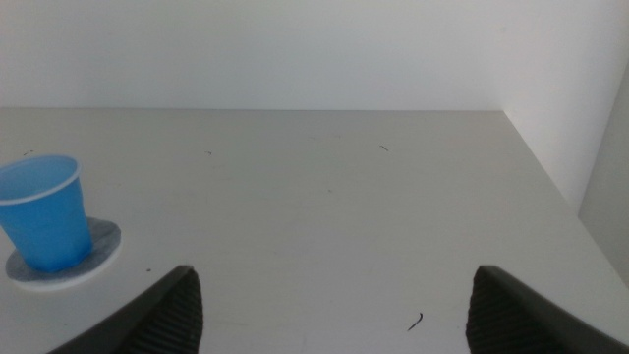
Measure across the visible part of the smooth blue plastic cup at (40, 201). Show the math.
Real span ~ 9.3 cm
Edges: (34, 157), (51, 271)
Span in the image = sqrt((51 - 34)**2 + (271 - 157)**2) = 115 px
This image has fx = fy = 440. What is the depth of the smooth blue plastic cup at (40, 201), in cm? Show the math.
Distance from the camera = focal length * real span / span in the image = 440 * 9.3 / 115 = 35.6 cm
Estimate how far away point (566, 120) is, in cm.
64.3
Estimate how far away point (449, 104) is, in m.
0.642
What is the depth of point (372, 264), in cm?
36.8
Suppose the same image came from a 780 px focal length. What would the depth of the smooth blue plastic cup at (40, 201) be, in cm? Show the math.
Distance from the camera = focal length * real span / span in the image = 780 * 9.3 / 115 = 63.1 cm
